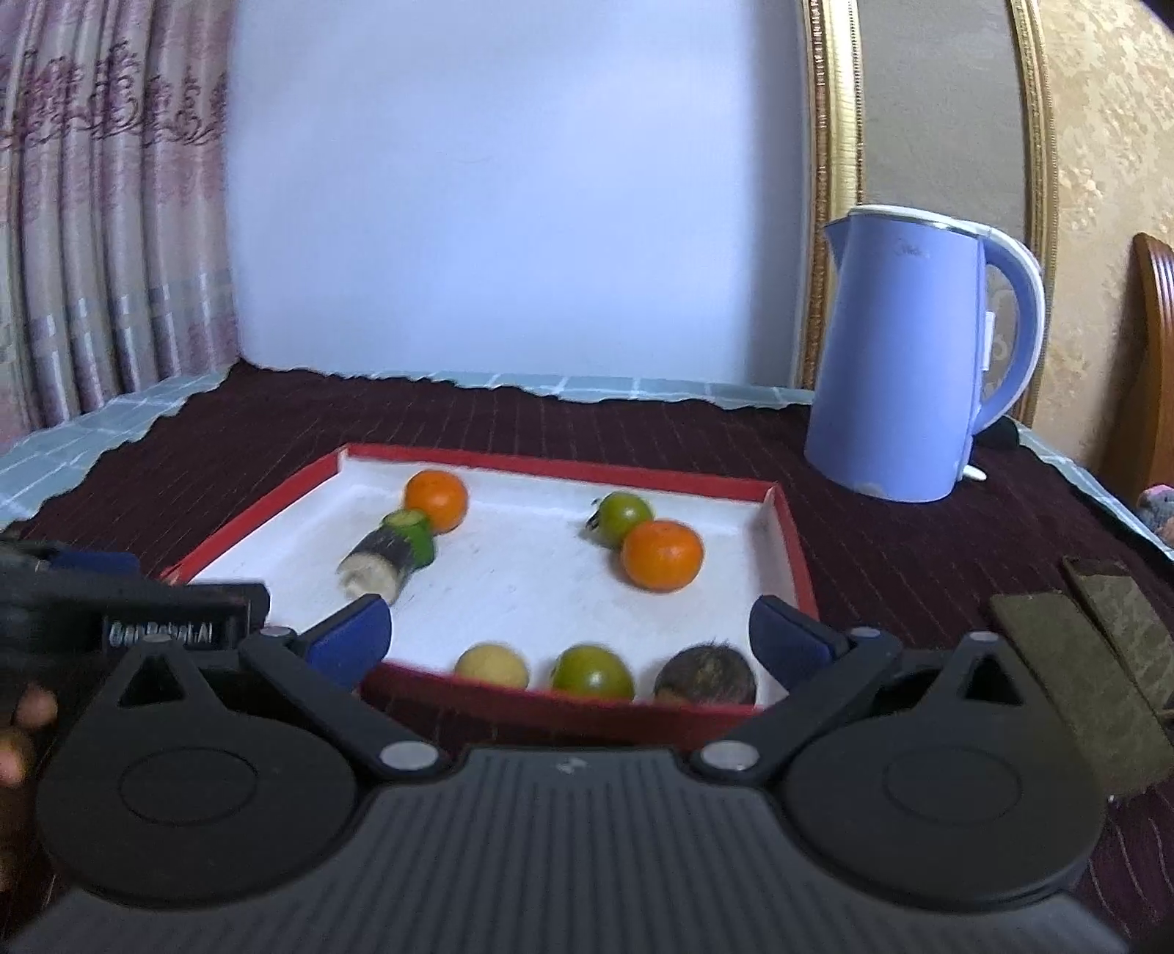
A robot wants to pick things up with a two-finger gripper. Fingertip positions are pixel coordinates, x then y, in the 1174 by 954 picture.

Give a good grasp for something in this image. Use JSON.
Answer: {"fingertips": [[599, 581], [722, 572]]}

